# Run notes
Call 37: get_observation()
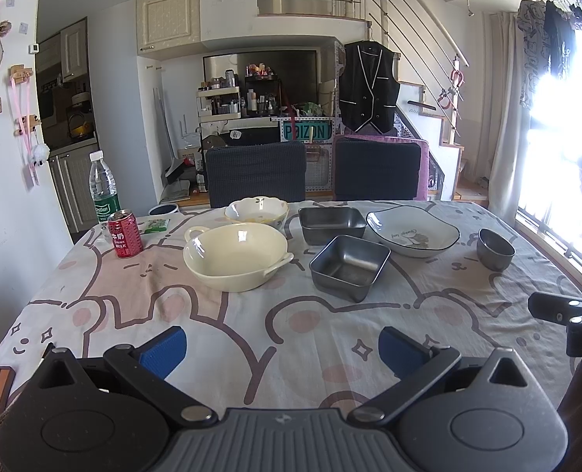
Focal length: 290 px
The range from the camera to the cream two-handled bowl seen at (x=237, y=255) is 543 mm.
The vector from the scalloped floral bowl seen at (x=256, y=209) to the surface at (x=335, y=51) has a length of 1773 mm.
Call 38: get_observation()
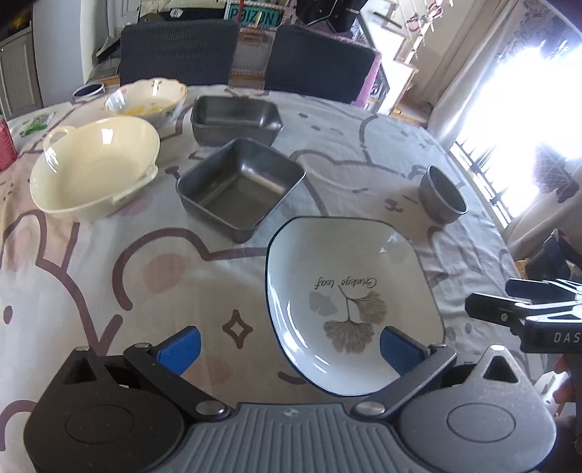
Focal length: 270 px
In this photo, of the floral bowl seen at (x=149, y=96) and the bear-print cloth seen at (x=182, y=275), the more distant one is the floral bowl.
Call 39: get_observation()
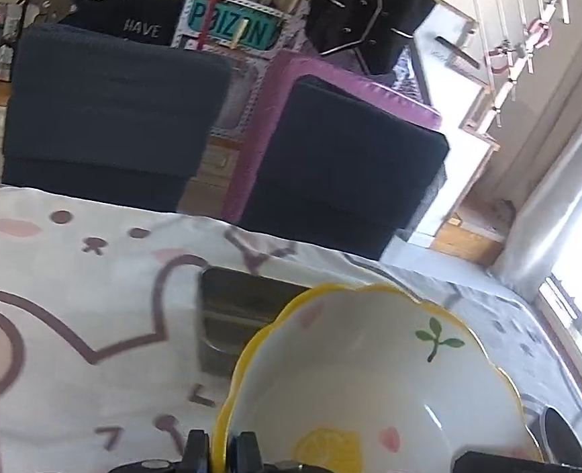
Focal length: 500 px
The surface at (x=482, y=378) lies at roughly 198 mm from the camera.
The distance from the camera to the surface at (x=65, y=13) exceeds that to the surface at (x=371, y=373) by 1507 mm.
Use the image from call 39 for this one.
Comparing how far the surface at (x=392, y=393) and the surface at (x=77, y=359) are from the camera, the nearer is the surface at (x=392, y=393).
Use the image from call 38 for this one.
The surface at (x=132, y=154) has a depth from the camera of 300 mm.
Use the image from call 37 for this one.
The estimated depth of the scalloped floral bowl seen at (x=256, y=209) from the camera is 718 mm.
